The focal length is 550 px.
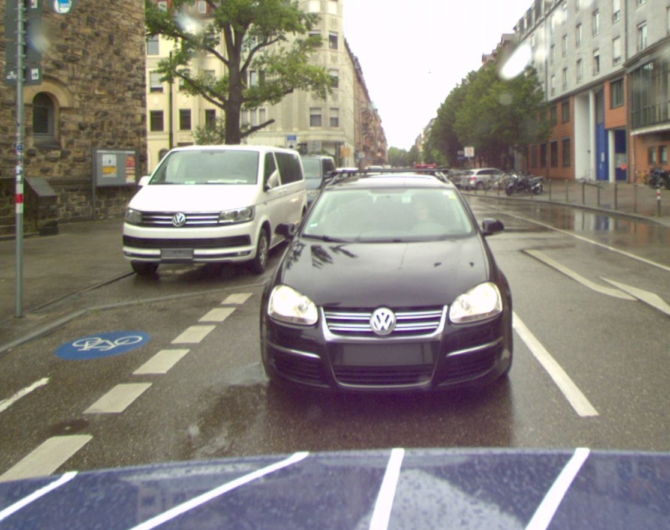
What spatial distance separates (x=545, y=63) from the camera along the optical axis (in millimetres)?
48392

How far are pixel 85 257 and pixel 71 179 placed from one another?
547 cm

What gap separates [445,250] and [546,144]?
4981cm

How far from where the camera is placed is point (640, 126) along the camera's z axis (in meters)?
27.6

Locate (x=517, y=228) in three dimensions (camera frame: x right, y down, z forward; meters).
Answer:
(5.21, -1.06, 14.86)

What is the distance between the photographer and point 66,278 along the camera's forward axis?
8.75 meters

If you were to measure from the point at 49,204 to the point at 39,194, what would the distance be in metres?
0.31

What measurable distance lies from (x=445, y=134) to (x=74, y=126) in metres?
58.8

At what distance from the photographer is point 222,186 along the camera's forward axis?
9.52m

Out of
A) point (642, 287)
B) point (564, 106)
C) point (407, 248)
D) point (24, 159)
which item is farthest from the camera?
point (564, 106)

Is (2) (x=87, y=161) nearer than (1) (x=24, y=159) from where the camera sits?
No

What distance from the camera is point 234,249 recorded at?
7478 millimetres

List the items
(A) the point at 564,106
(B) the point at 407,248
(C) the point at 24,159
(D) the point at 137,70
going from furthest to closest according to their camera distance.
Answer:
(A) the point at 564,106
(D) the point at 137,70
(C) the point at 24,159
(B) the point at 407,248

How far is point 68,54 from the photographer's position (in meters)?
14.4

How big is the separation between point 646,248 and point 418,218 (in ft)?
26.8

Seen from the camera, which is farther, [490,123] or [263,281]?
[490,123]

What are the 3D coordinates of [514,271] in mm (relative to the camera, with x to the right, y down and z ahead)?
(2953, 84, 8613)

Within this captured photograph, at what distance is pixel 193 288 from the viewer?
25.1 feet

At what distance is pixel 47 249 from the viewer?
1154 cm

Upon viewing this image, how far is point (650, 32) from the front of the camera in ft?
88.3

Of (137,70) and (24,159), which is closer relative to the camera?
(24,159)

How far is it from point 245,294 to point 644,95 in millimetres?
27753

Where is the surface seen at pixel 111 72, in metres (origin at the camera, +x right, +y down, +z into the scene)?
(-6.17, -5.47, 15.56)
